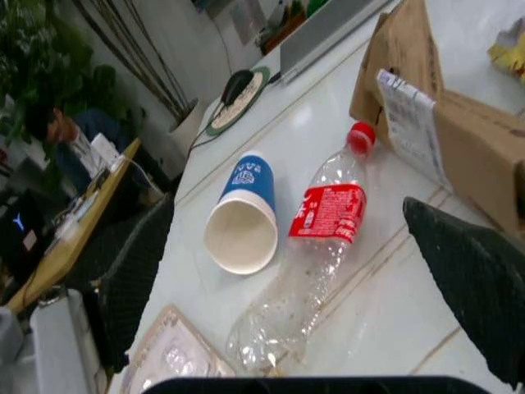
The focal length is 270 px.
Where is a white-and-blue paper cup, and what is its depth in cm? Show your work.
Pixel: (245, 217)
Opposite edges: (210, 214), (275, 214)
Apparent size = 275 - 210 = 65 px
True size ≈ 7.4 cm
Depth = focal length · true size / apparent size = 270 · 7.4 / 65 = 30.7 cm
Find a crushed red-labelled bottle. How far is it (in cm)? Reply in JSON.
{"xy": [316, 255], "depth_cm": 24.8}
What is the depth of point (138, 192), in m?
2.06
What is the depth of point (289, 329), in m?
0.26
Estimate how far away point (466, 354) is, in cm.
17.1
